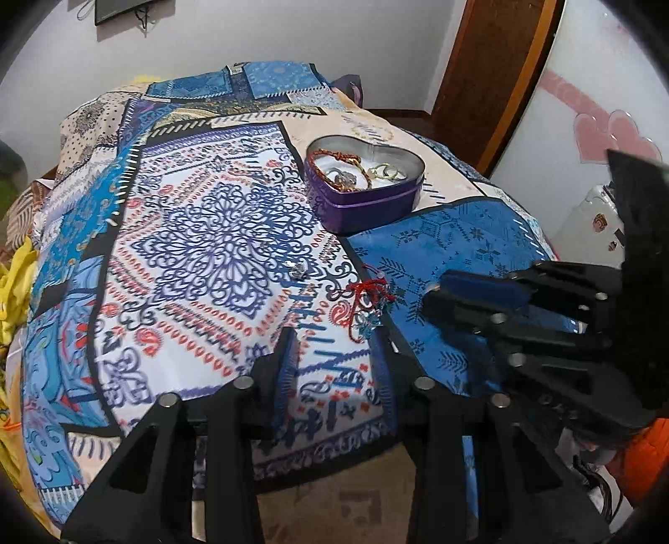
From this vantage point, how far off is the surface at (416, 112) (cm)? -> 183 centimetres
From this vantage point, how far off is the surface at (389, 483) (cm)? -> 8 centimetres
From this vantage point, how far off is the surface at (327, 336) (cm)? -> 14 centimetres
